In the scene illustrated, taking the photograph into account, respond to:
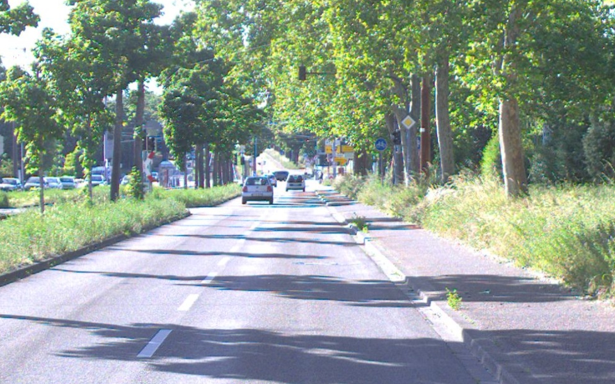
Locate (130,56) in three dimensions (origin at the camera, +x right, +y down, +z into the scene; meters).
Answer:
(-4.57, -3.46, 55.73)

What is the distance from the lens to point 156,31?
64.4 meters

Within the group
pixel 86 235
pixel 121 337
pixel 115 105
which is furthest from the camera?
pixel 115 105

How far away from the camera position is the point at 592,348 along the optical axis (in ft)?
55.9

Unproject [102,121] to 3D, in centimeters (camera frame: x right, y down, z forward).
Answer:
(-533, -183, 5625)

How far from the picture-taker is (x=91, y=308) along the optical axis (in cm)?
2318

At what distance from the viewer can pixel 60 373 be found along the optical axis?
16.2 metres

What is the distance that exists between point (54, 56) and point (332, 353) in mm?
29114

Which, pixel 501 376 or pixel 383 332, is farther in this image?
pixel 383 332

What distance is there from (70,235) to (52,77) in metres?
8.71

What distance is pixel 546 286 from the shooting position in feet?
83.4

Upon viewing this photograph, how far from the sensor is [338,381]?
1559 cm

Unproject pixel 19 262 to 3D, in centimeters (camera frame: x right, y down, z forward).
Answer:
(-407, 99, 3053)

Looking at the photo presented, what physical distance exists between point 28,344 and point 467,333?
4.05 meters

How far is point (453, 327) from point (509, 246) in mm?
14136

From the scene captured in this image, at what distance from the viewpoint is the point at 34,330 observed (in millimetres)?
20213

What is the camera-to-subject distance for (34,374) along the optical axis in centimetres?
1605

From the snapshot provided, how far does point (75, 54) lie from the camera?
148 ft

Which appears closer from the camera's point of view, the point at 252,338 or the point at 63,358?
the point at 63,358

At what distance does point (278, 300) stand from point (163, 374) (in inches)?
327

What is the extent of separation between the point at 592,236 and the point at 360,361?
9.96 meters

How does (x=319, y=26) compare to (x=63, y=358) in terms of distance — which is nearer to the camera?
(x=63, y=358)

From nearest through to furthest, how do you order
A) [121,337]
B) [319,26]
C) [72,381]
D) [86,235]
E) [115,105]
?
1. [72,381]
2. [121,337]
3. [86,235]
4. [115,105]
5. [319,26]
